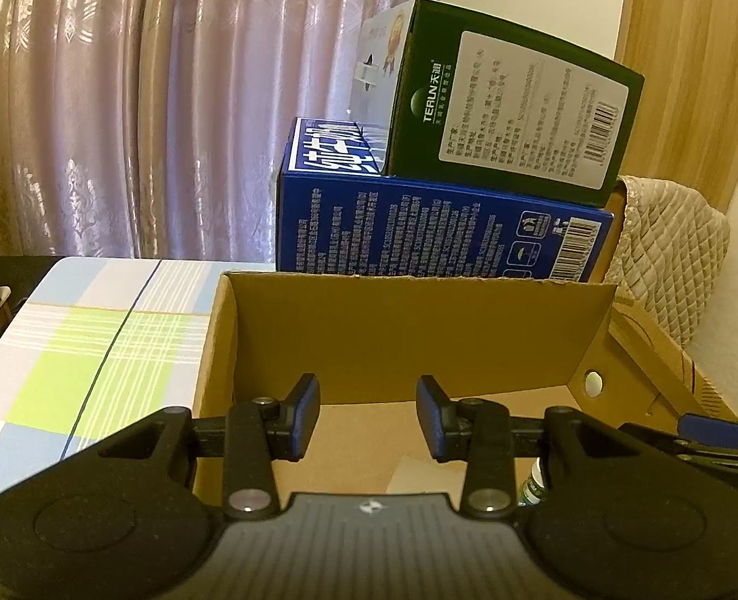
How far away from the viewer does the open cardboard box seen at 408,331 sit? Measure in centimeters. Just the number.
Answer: 30.4
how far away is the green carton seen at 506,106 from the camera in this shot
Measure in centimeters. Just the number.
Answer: 25.0
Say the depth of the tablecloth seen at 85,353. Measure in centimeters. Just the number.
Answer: 33.1
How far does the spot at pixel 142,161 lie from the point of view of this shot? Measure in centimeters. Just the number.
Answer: 107.1
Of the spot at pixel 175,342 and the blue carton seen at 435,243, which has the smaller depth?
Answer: blue carton seen at 435,243
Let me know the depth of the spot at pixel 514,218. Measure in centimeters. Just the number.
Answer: 29.9
